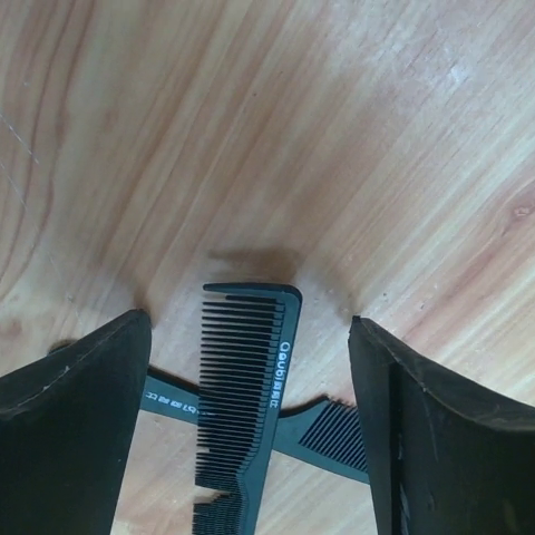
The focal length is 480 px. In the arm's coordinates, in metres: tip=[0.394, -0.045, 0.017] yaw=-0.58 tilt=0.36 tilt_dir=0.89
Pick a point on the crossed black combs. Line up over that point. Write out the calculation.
Crossed black combs: pixel (245, 379)
Going straight down, the gripper lands at: (248, 320)
Offset right in the picture ≈ -0.002 m
Offset up in the picture ≈ -0.025 m
Picture right, in the arm's axes = (cos(yaw), sin(yaw)) = (cos(-0.58), sin(-0.58)) = (0.836, -0.548)
Picture up, in the arm's axes = (-sin(yaw), cos(yaw)) = (0.548, 0.836)
Move = offset right * picture right + offset up * picture up = -0.002 * (0.836, -0.548) + (-0.025) * (0.548, 0.836) = (-0.015, -0.020) m
Target = tip + move = (0.394, -0.045) + (-0.015, -0.020) = (0.379, -0.065) m
Distance to move = sqrt((-0.015)^2 + (-0.020)^2) = 0.025 m
Lined up already (within 0.02 m)? 0.025 >= 0.02, so no
